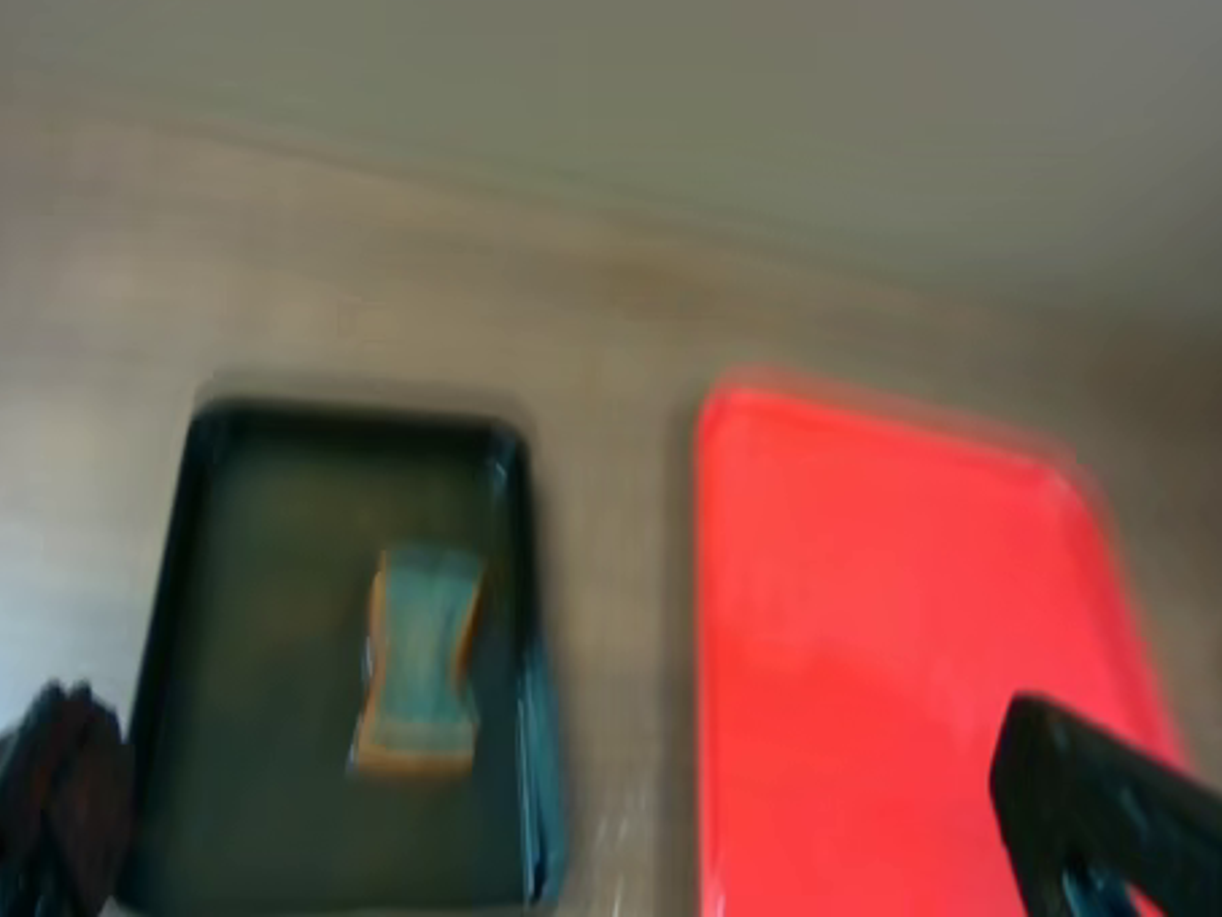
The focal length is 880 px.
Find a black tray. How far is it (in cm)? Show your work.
Position in the image: (279, 834)
Endpoints: (144, 656), (543, 656)
Span in pixels = 543 − 144 = 399 px
Physical span ≈ 18.8 cm
Distance from the camera = focal length × physical span ÷ span in pixels = 880 × 18.8 ÷ 399 = 41.5 cm
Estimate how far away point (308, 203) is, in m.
0.631
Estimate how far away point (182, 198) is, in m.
0.604
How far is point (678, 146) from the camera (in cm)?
66.9
